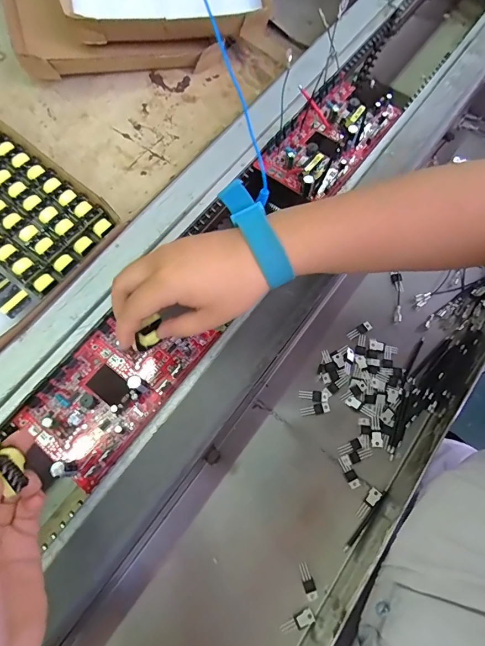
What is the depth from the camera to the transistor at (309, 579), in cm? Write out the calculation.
Edge pixels: (303, 562), (313, 600)
Real size across the view ≈ 3.4 cm
Size in the image = √((313 − 303)² + (600 − 562)²) = 39 px
Focal length ≈ 370 px
Distance = focal length × real size / size in the image = 370 × 3.4 / 39 = 32.3 cm
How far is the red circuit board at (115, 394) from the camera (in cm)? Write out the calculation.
Edge pixels: (219, 332), (83, 490)
Real size across the view ≈ 18.0 cm
Size in the image = √((219 − 83)² + (490 − 332)²) = 208 px
Distance = focal length × real size / size in the image = 370 × 18.0 / 208 = 32.0 cm
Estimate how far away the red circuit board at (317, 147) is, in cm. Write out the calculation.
Edge pixels: (377, 81), (286, 189)
Real size across the view ≈ 15.4 cm
Size in the image = √((377 − 286)² + (189 − 81)²) = 141 px
Distance = focal length × real size / size in the image = 370 × 15.4 / 141 = 40.4 cm
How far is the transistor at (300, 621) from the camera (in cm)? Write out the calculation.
Edge pixels: (281, 632), (312, 611)
Real size across the view ≈ 3.0 cm
Size in the image = √((312 − 281)² + (632 − 611)²) = 37 px
Distance = focal length × real size / size in the image = 370 × 3.0 / 37 = 30.0 cm
